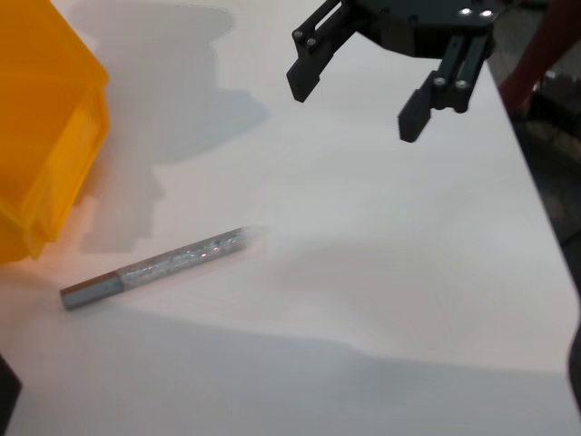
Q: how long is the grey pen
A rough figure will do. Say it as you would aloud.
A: Twelve centimetres.
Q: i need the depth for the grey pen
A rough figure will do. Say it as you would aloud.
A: Thirty-three centimetres.
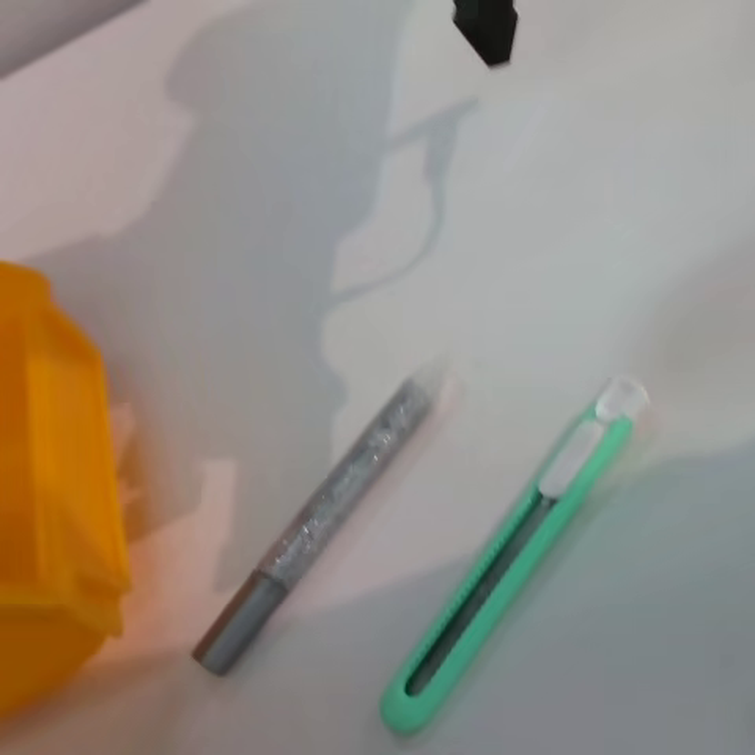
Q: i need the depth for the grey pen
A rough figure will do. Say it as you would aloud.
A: Thirty-one centimetres.
